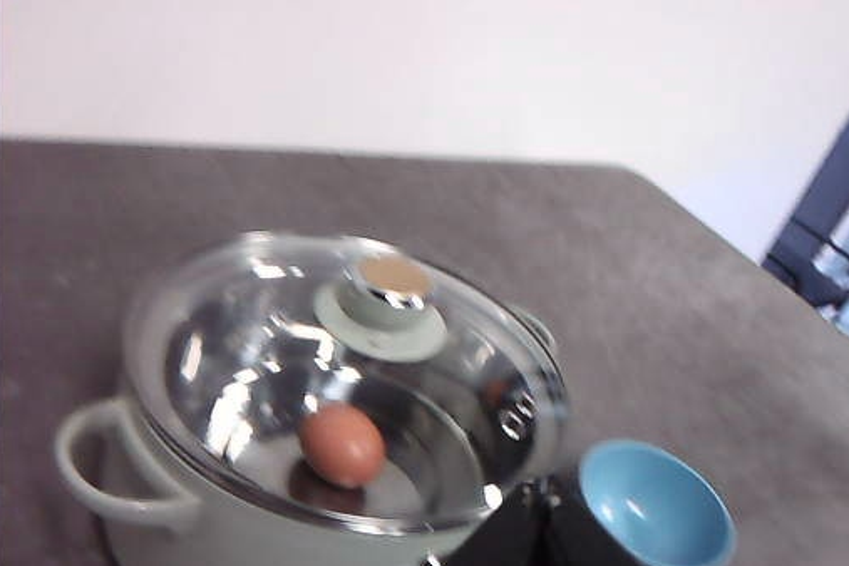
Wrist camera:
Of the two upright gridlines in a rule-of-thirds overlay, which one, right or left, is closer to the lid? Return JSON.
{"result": "left"}
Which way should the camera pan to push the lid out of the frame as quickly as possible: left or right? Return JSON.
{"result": "right"}
